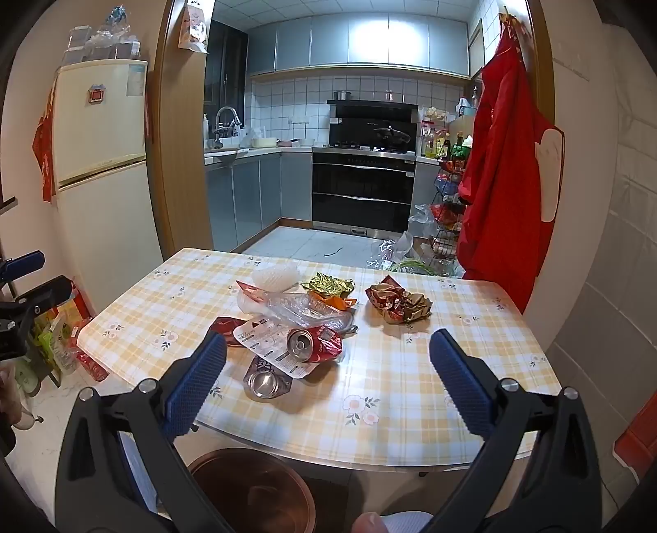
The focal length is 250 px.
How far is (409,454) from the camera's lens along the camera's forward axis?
11.38 inches

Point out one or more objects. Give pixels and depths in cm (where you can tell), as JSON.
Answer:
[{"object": "table", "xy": [411, 410], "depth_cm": 36.4}, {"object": "flattened purple can", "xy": [267, 381], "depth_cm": 38.9}, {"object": "crushed red can", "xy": [314, 345], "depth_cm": 39.3}, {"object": "brown bin", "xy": [253, 496]}]

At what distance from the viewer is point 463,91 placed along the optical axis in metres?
1.830

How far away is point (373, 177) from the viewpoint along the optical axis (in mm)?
2061

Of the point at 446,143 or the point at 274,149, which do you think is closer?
the point at 446,143

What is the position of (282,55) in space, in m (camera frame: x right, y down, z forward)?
(-0.480, -2.117, 1.902)

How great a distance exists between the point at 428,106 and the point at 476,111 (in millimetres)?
1854

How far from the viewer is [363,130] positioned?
2.261 meters

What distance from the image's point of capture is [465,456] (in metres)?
0.268

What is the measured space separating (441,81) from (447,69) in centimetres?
24.9

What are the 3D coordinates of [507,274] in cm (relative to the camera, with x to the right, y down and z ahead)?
(57.0, 3.6, 66.3)

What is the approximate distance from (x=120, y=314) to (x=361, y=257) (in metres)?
1.672

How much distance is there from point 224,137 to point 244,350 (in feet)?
7.131

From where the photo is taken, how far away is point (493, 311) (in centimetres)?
59.9

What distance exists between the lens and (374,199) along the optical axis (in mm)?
2156

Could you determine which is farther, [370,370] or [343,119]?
[343,119]

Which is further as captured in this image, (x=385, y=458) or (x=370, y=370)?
(x=370, y=370)

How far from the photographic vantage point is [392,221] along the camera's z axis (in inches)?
86.74
